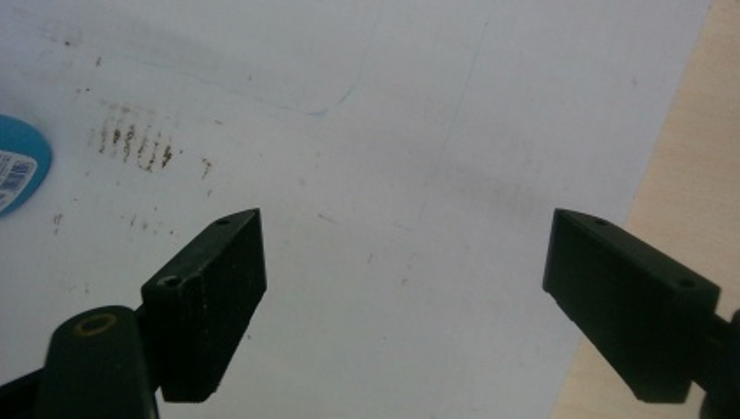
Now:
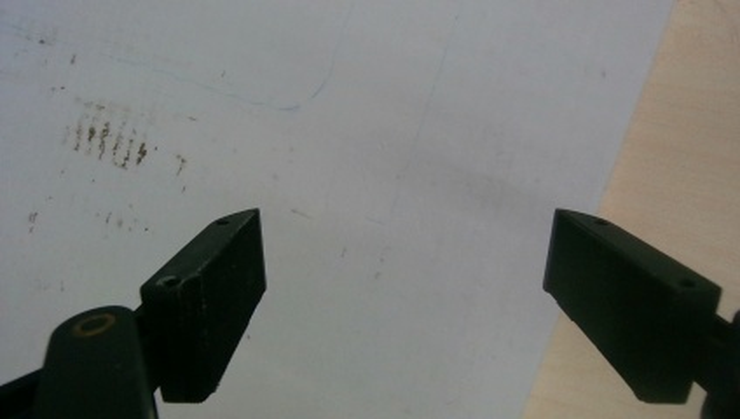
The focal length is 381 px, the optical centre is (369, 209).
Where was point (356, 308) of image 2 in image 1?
[383, 313]
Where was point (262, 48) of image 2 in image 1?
[289, 52]
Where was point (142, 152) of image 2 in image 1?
[167, 155]
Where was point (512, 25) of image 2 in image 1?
[542, 32]
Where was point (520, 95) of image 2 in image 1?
[550, 102]
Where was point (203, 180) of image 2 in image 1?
[229, 184]
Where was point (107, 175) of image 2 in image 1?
[132, 178]
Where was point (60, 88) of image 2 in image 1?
[85, 90]
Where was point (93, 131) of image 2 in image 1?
[118, 134]
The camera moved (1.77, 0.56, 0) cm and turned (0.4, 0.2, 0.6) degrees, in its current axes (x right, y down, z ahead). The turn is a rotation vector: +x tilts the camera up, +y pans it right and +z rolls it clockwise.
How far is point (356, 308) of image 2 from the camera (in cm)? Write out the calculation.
In image 1: (383, 313)
Lens distortion: small
Without the rotation = (383, 313) rotated by (-0.4, -0.2, -0.6) degrees = (383, 316)
Disparity in x = 383 - 356 = 27 px
Pixels from centre = 383 - 369 = 14 px
Depth = (focal length · move right - pixels from centre · move ahead) / disparity = (381 · 1.77 - 14 · 0) / 27 = (674.37 - 0) / 27 = 674.37 / 27 = 25.0 cm
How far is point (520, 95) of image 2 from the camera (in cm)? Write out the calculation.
In image 1: (550, 102)
Lens distortion: small
Without the rotation = (550, 102) rotated by (-0.4, -0.2, -0.6) degrees = (547, 103)
Disparity in x = 547 - 520 = 27 px
Pixels from centre = 547 - 369 = 178 px
Depth = (focal length · move right - pixels from centre · move ahead) / disparity = (381 · 1.77 - 178 · 0) / 27 = (674.37 - 0) / 27 = 674.37 / 27 = 25.0 cm
